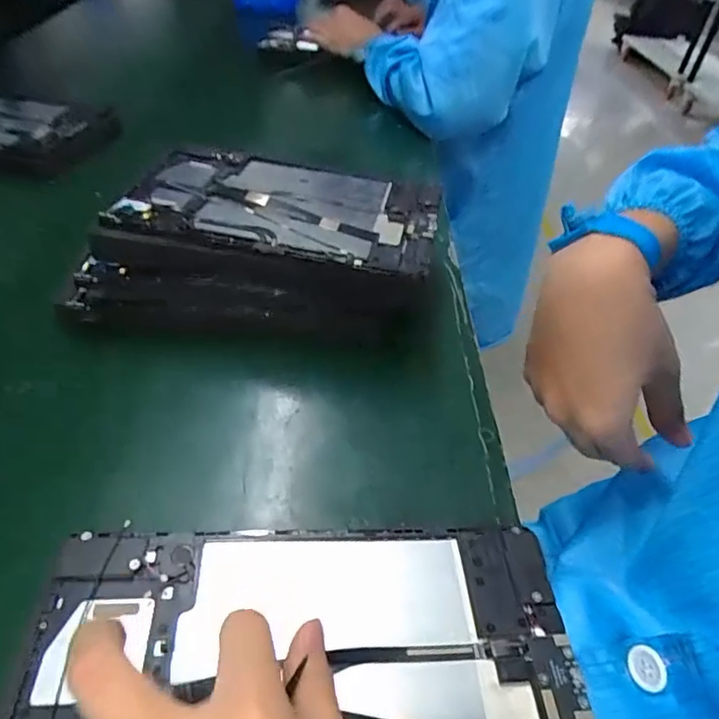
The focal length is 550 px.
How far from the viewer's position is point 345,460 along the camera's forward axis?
0.358 meters

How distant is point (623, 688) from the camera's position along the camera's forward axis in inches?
10.70

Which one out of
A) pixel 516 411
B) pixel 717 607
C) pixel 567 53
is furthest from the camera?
pixel 516 411

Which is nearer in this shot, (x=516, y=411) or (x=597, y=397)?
(x=597, y=397)

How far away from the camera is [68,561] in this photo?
25.8 centimetres

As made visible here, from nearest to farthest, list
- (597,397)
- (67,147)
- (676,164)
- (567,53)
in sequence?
1. (597,397)
2. (676,164)
3. (67,147)
4. (567,53)

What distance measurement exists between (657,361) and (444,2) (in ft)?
2.006

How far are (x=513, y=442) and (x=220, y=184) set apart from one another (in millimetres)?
1026

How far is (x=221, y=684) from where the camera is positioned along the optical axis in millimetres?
183

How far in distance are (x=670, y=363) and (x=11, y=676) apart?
1.164 ft

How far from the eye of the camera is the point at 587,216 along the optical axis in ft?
1.059

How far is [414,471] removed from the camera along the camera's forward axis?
35.6 centimetres

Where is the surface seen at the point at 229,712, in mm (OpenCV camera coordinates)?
(-41, 111, 171)

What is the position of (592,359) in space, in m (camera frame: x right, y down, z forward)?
(0.133, 0.000, 0.311)

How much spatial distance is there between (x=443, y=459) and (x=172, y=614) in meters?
0.189

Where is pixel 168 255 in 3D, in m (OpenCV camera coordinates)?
(-0.135, -0.074, 0.385)

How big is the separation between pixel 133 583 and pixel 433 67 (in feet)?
2.203

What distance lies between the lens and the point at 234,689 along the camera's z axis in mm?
179

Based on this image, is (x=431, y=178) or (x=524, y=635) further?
(x=431, y=178)

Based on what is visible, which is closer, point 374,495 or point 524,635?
point 524,635

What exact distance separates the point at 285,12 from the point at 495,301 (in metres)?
0.857

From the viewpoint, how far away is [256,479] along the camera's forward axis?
33.5 centimetres

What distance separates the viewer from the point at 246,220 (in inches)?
16.21
